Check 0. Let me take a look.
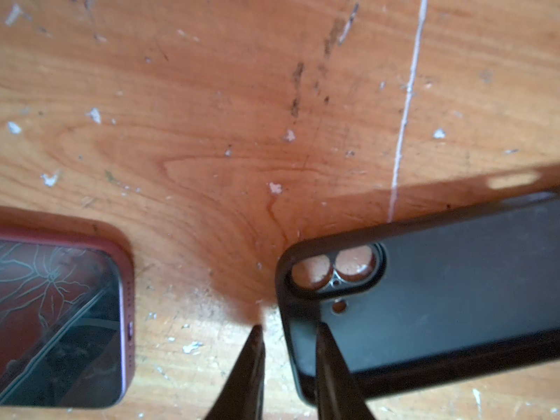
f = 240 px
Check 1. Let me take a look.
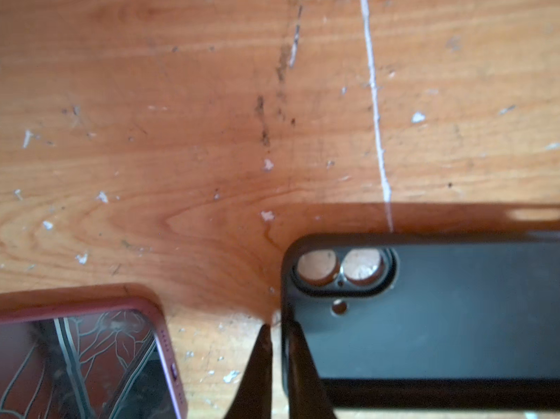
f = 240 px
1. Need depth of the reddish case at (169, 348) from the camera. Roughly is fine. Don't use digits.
eleven centimetres
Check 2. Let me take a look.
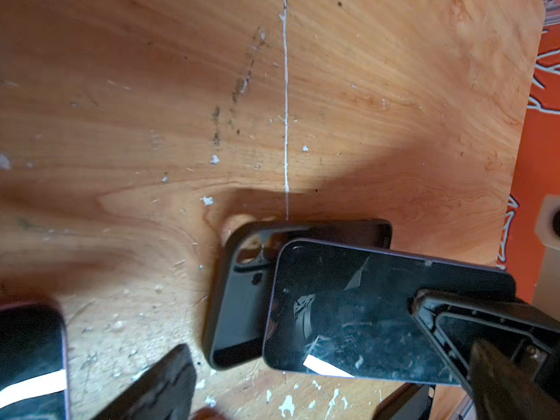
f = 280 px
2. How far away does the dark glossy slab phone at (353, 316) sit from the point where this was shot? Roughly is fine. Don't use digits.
fifteen centimetres
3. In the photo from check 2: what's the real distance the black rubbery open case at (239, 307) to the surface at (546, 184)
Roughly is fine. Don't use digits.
sixty-seven centimetres
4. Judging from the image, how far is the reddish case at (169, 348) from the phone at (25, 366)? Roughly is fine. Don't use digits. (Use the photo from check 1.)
six centimetres
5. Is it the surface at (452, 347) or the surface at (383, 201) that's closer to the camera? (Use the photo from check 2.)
the surface at (452, 347)
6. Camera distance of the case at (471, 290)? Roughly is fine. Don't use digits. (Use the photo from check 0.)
ten centimetres
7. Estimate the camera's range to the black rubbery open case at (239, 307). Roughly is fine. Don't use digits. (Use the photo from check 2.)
fifteen centimetres
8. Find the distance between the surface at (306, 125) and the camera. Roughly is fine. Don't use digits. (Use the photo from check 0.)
eight centimetres
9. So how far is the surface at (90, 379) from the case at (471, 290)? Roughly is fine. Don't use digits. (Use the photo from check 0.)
sixteen centimetres
